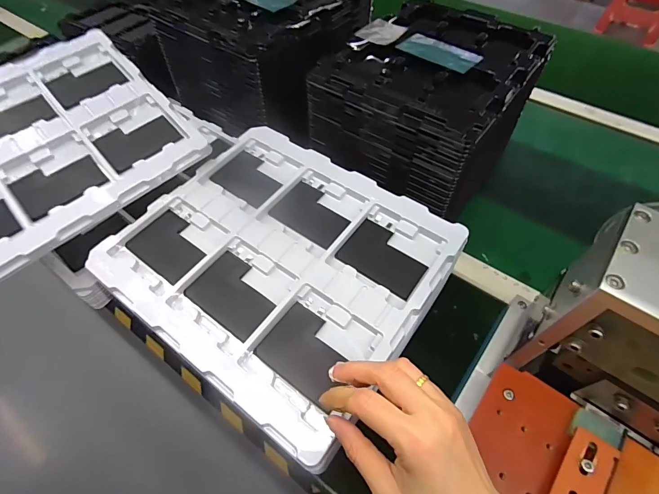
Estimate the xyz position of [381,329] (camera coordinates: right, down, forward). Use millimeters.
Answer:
(48, 77, 332)

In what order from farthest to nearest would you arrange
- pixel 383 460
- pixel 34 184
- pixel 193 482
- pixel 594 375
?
pixel 193 482
pixel 34 184
pixel 594 375
pixel 383 460

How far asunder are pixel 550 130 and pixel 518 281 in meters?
0.377

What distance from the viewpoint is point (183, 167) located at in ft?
1.425

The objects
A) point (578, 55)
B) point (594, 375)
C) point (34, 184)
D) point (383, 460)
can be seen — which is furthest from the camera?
point (578, 55)

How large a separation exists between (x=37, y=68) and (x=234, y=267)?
0.402m

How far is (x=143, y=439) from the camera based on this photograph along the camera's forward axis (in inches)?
28.08

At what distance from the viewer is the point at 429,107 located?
15.30 inches

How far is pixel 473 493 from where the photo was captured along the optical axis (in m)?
0.211

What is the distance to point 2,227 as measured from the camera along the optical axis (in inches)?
15.14

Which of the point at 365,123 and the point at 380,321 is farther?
the point at 365,123

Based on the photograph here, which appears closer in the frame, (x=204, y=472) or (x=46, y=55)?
(x=46, y=55)

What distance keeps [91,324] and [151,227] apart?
0.354 metres

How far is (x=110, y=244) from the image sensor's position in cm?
39.6

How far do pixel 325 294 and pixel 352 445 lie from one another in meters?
0.146

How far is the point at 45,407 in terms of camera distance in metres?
0.586

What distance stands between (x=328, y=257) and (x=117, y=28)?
0.658 m

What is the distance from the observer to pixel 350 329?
344 mm

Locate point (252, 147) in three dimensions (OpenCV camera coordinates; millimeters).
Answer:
(-104, -135, 486)

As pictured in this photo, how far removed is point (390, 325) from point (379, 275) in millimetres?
134

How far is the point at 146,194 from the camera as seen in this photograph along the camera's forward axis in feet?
1.373

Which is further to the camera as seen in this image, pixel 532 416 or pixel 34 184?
pixel 34 184

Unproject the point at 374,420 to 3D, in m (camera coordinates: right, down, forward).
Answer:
(0.027, 0.106, 0.219)
